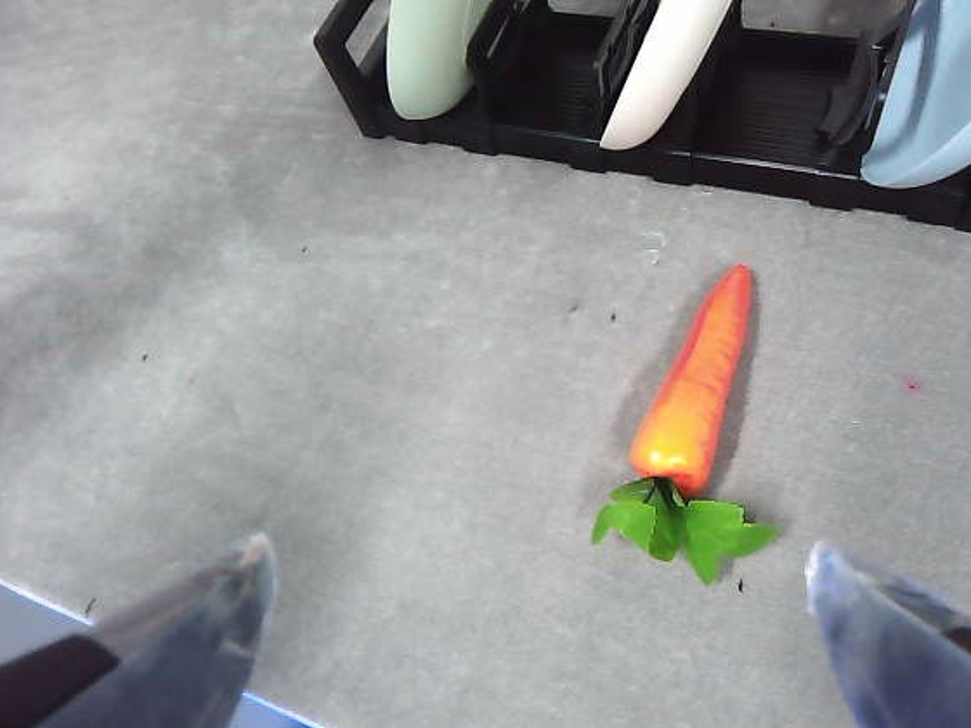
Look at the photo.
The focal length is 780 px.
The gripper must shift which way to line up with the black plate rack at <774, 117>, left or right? right
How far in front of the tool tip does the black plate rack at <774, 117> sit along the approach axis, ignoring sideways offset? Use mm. 387
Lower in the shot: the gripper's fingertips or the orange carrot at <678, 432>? the gripper's fingertips
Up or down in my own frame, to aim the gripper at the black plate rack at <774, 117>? up
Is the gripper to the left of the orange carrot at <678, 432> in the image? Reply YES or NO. YES
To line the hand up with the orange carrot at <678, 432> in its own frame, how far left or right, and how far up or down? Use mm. 62 right, 68 down
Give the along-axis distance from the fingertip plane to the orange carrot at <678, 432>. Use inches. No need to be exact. 9
